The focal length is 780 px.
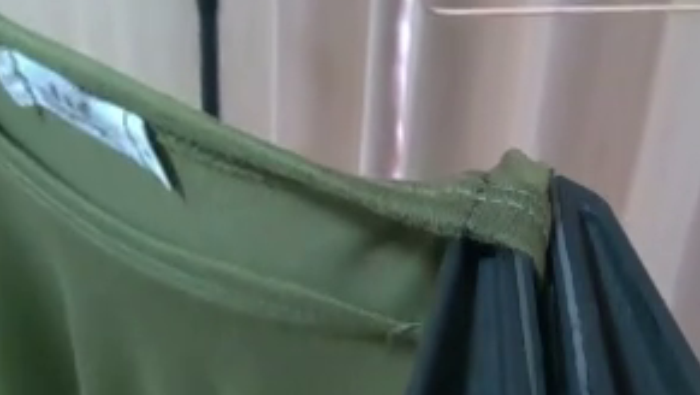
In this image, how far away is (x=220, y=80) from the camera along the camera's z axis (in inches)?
41.03

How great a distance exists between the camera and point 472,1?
2.611ft

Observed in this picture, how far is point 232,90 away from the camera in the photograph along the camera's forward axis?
1115mm

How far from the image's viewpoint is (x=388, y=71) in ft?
3.04

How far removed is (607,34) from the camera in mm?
720

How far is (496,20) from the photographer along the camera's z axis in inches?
31.28

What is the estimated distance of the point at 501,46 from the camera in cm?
80.3

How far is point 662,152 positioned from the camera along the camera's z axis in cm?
72.8
